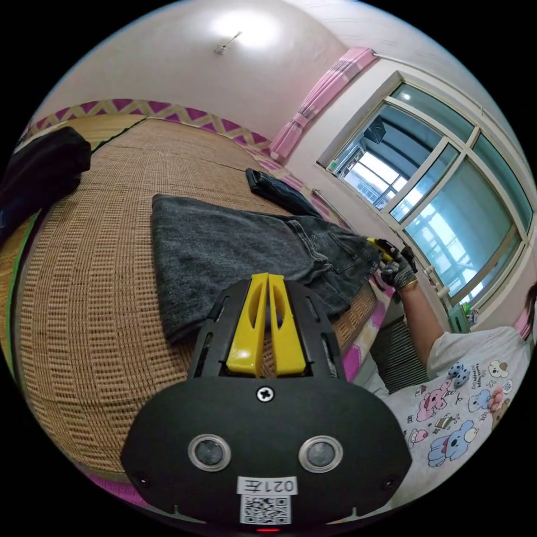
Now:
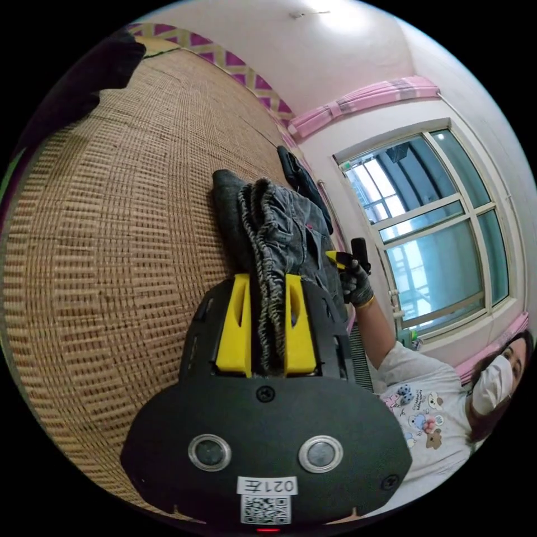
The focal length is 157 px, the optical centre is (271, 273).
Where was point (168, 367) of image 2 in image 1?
[94, 311]
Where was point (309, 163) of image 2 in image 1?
[298, 178]
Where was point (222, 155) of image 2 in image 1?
[172, 189]
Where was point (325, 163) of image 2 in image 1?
[312, 172]
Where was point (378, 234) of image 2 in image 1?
[390, 216]
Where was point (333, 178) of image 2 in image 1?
[324, 182]
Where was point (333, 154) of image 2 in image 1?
[316, 160]
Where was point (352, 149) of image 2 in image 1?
[331, 148]
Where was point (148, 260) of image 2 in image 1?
[102, 254]
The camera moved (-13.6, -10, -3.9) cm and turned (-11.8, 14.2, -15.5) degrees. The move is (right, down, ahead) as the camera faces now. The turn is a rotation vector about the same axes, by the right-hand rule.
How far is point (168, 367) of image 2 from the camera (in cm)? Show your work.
Match in image 1: (94, 311)
Lens distortion: too large to triangulate
Estimated depth ~ 9.1 cm
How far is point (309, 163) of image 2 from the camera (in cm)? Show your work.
Match in image 1: (298, 178)
Lens distortion: too large to triangulate
Estimated depth ~ 136.7 cm
